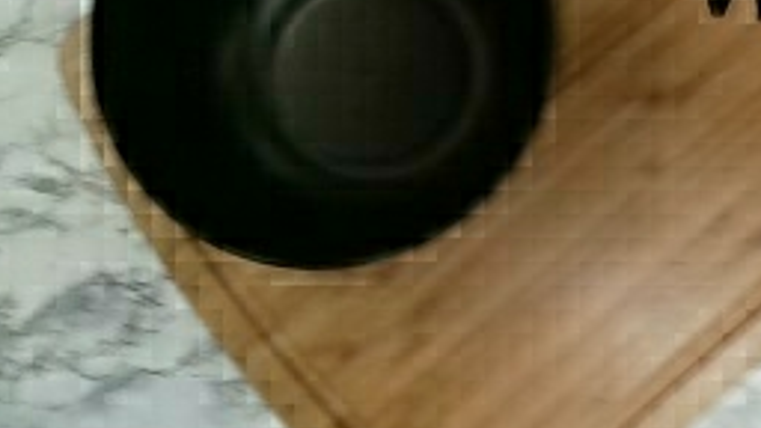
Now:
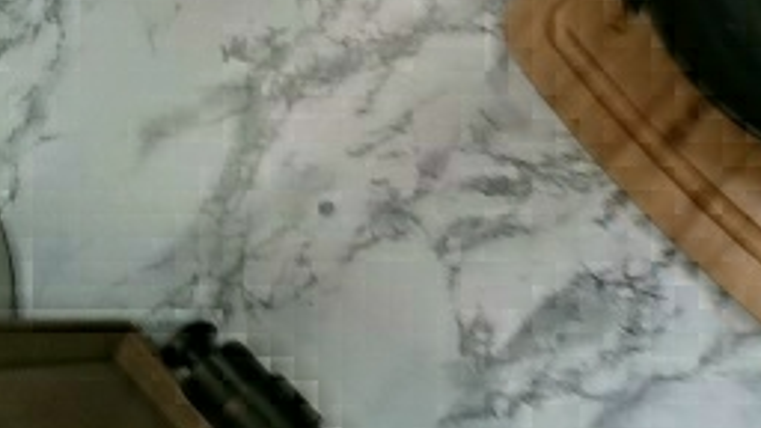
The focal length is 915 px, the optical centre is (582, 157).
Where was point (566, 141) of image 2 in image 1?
[110, 157]
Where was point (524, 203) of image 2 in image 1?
[64, 204]
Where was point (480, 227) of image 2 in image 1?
[22, 217]
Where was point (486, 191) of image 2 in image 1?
[35, 187]
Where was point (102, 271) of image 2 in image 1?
out of view
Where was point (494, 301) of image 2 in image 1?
[23, 283]
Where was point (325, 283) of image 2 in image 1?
out of view
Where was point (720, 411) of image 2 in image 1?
[185, 404]
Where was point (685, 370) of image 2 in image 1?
[166, 366]
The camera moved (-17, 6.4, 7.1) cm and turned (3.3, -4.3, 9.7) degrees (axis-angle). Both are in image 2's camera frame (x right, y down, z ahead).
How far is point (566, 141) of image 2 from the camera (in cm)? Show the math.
Match in image 1: (110, 157)
Lens distortion: small
Corrected for the turn = (110, 157) rotated by (-3.3, 4.3, -9.7) degrees = (203, 280)
Disparity in x = 203 - 566 = -363 px
Pixels from centre = 203 - 582 = -379 px
Depth = (focal length * move right - pixels from centre * move ahead) / disparity = (915 * (-17) - (-379) * 7.1) / (-363) = (-15555 - (-2690.9)) / (-363) = -12864.1 / (-363) = 35.4 cm
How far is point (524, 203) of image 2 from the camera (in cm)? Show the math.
Match in image 1: (64, 204)
Lens distortion: small
Corrected for the turn = (64, 204) rotated by (-3.3, 4.3, -9.7) degrees = (167, 333)
Disparity in x = 167 - 524 = -357 px
Pixels from centre = 167 - 582 = -415 px
Depth = (focal length * move right - pixels from centre * move ahead) / disparity = (915 * (-17) - (-415) * 7.1) / (-357) = (-15555 - (-2946.5)) / (-357) = -12608.5 / (-357) = 35.3 cm
